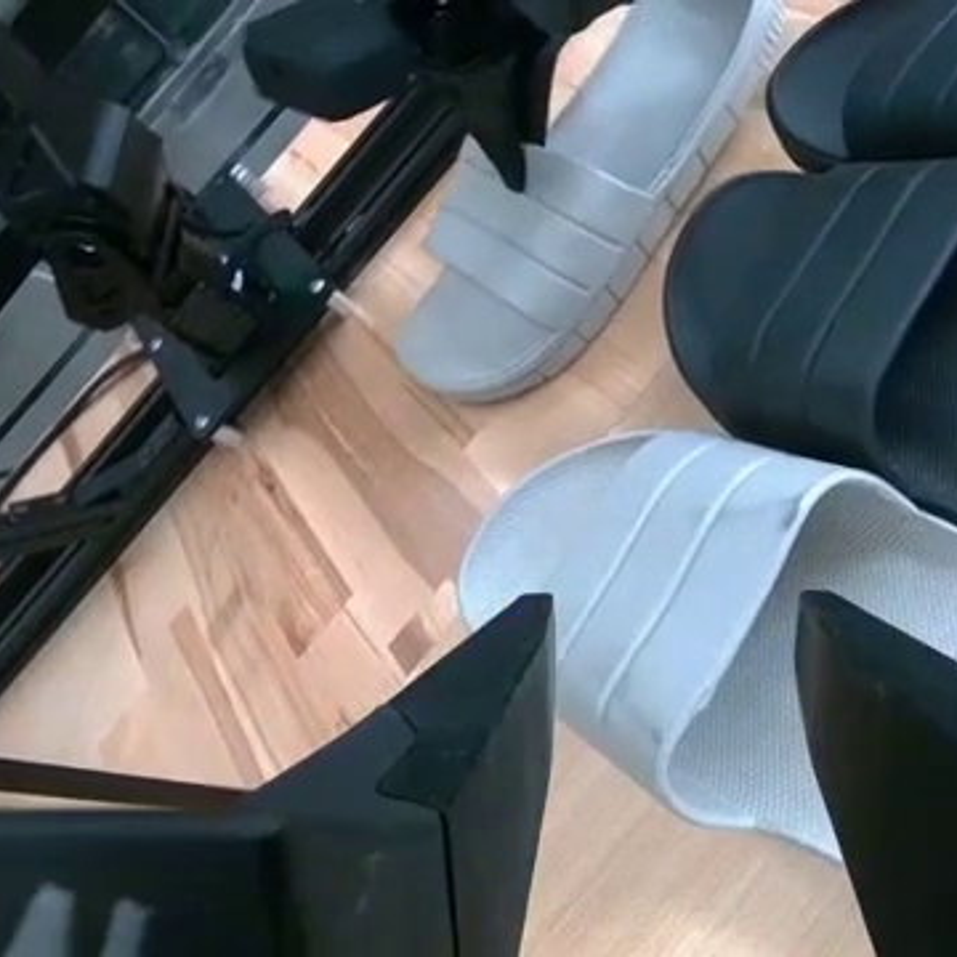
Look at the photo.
<question>what depth is the light grey slide at (673, 530) at
[centimeters] Roughly is fine. Tell me briefly.</question>
<answer>23 centimeters from the camera.</answer>
<question>what depth is the strap at (950, 65) at
[centimeters] Roughly is fine. Tell me briefly.</question>
<answer>24 centimeters from the camera.</answer>
<question>side-to-side offset of the strap at (950, 65) from fingertips
[centimeters] Roughly is fine. Tell me briefly.</question>
<answer>My estimate is 9 centimeters right.</answer>
<question>In the wrist camera's image, what's the vertical gap between the strap at (950, 65) and the gripper's pointing direction in centimeters? Roughly is fine. Tell me briefly.</question>
<answer>The strap at (950, 65) is 8 centimeters up.</answer>
